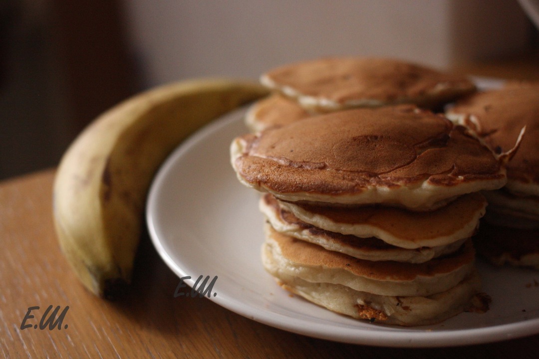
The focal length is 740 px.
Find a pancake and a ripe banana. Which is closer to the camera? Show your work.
Pancake: at (369, 158), depth ≈ 26.1 cm
Ripe banana: at (127, 173), depth ≈ 36.8 cm
Comparison: 26.1 < 36.8
Answer: pancake
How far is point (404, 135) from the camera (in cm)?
27.0
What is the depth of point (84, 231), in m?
0.311
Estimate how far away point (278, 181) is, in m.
0.257
